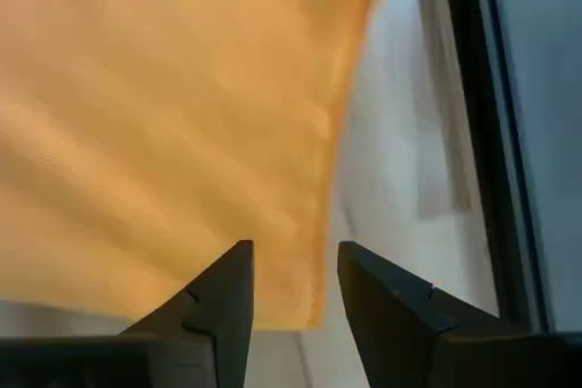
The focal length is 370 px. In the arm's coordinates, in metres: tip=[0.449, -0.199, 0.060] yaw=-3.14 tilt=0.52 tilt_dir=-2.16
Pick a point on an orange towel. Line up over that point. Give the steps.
Orange towel: at (124, 110)
Going straight down, the gripper lands at: (249, 244)
Error right in the picture ≈ -0.056 m
Error up in the picture ≈ 0.057 m
Picture right, in the arm's axes = (cos(yaw), sin(yaw)) = (cos(-3.14), sin(-3.14)) = (-1.000, -0.002)
Picture up, in the arm's axes = (-sin(yaw), cos(yaw)) = (0.002, -1.000)
Move = error right * picture right + error up * picture up = -0.056 * (-1.000, -0.002) + 0.057 * (0.002, -1.000) = (0.056, -0.057) m
New position = tip + move = (0.449, -0.199) + (0.056, -0.057) = (0.505, -0.256) m
Length of the move = sqrt(0.056^2 + (-0.057)^2) = 0.080 m
Lined up before moving (within 0.02 m)? 0.080 >= 0.02, so no
